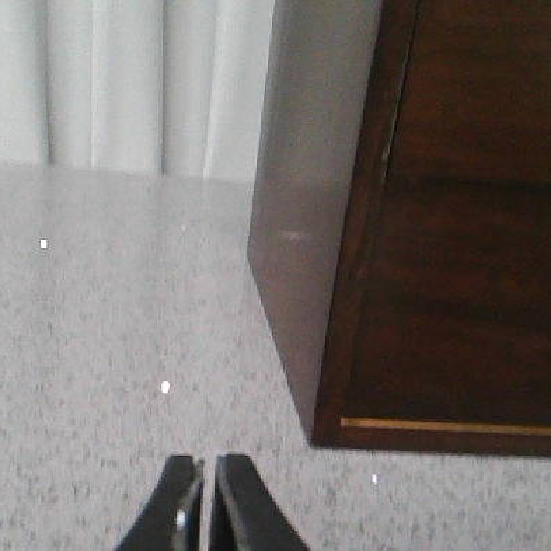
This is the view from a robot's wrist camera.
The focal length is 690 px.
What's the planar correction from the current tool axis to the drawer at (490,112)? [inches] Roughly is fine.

4 inches right, 2 inches up.

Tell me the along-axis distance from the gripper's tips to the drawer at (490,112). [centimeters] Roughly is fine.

15 centimeters.

